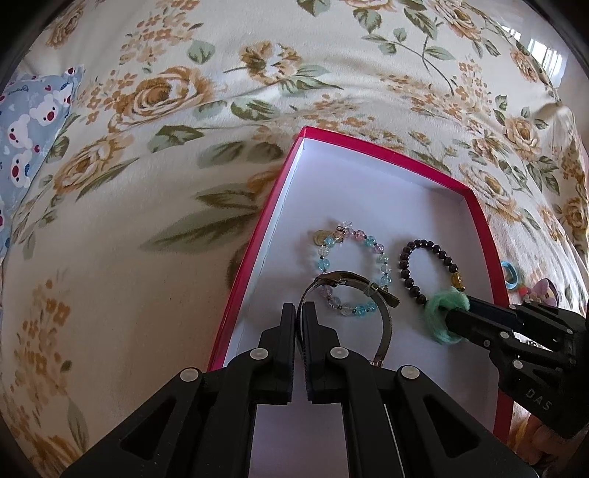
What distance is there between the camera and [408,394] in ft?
0.182

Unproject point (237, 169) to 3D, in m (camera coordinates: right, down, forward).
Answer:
(-0.059, -0.080, 0.202)

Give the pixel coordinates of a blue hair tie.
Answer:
[512, 273]

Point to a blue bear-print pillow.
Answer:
[26, 125]

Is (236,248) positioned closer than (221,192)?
Yes

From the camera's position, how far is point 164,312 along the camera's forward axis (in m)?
0.124

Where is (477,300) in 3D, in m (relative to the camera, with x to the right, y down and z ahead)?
(0.137, 0.037, 0.132)

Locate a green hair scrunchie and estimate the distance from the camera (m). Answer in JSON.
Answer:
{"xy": [438, 305], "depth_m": 0.138}

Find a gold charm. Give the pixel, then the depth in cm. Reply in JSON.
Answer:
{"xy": [321, 237], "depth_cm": 16.6}

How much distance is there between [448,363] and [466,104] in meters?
0.530

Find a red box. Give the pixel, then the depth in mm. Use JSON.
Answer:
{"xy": [486, 235], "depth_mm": 175}

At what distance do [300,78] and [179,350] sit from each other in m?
0.397

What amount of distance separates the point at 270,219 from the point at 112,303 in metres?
0.136

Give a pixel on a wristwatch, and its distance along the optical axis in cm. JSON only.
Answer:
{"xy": [387, 320], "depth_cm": 12.8}

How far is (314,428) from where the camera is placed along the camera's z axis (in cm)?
9.7

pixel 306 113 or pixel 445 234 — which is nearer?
pixel 445 234

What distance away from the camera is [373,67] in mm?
291

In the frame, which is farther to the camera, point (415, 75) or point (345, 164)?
point (415, 75)

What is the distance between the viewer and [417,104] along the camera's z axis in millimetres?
324

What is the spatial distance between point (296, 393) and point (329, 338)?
48 mm

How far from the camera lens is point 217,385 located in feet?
0.220

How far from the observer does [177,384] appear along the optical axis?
0.196 ft

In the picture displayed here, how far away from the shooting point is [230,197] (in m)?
0.174
